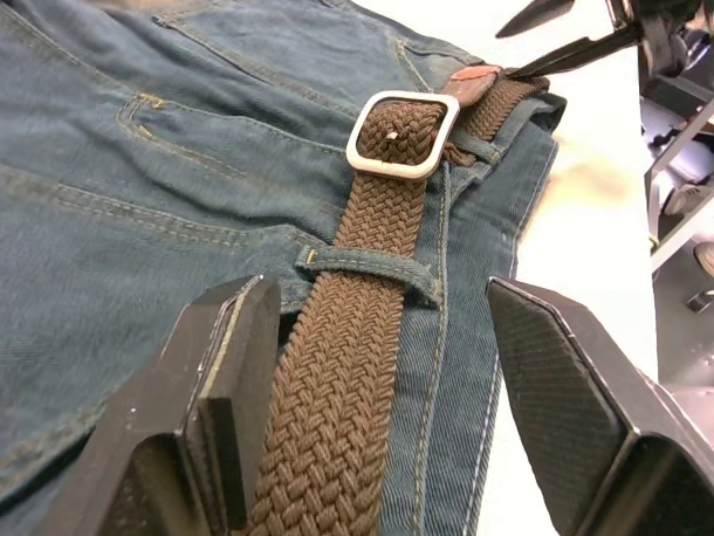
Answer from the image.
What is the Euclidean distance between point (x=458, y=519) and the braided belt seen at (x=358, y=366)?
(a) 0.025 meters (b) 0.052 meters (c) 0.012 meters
b
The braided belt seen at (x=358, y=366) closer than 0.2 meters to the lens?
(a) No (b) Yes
b
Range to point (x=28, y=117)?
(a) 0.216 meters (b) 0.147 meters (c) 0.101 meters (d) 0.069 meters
a
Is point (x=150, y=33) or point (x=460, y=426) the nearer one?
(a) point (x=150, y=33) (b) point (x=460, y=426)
b
